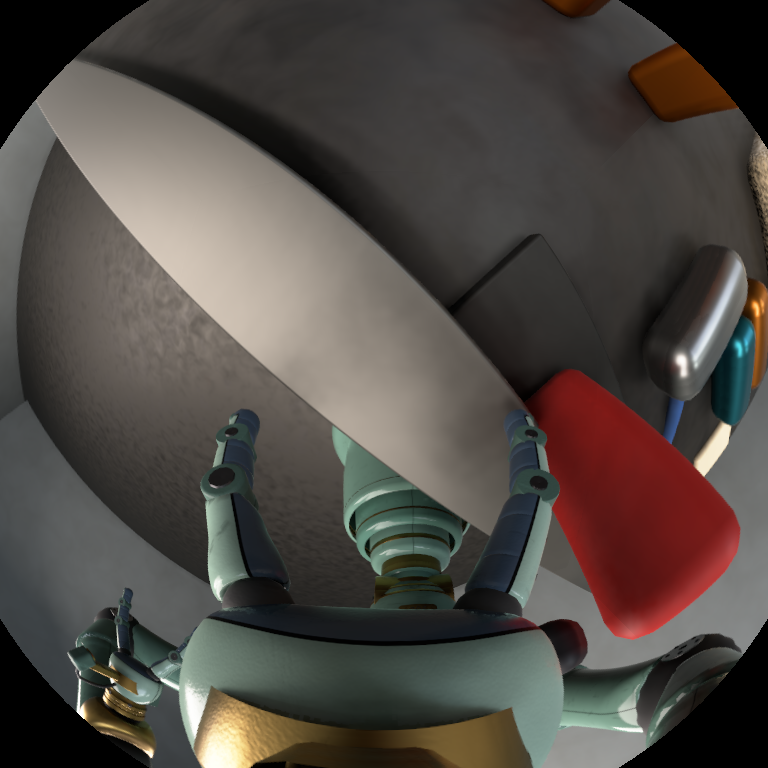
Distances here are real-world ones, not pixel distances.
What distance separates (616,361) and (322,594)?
2537 mm

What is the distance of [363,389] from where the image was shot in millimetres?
95

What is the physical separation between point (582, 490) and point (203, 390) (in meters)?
1.235

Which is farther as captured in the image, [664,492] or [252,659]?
[664,492]

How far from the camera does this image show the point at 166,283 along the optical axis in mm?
785

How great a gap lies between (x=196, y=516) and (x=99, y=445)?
1006 mm

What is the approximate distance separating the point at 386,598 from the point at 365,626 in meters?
0.464

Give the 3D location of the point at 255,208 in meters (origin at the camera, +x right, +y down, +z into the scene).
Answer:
(-0.042, -0.057, 0.069)

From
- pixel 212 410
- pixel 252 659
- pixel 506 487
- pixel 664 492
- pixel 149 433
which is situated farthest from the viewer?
pixel 149 433

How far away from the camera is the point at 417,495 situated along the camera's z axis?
0.507 meters

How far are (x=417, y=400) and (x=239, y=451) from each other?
6.2 cm

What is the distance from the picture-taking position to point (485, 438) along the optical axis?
0.104m

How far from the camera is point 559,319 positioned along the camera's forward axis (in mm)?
109

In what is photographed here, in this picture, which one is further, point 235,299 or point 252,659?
point 235,299

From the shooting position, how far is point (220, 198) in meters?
0.066

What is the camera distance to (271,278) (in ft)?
0.259

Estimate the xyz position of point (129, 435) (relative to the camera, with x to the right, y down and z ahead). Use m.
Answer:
(-1.567, 0.317, 1.126)

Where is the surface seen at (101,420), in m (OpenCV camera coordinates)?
(-1.901, 0.246, 1.099)

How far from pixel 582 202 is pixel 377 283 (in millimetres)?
125

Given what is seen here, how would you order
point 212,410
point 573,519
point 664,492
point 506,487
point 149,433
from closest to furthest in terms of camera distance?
point 664,492 → point 573,519 → point 506,487 → point 212,410 → point 149,433

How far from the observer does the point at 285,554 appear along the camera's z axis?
4.879ft

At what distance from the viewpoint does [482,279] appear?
111 mm

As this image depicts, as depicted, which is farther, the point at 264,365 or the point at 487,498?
the point at 487,498
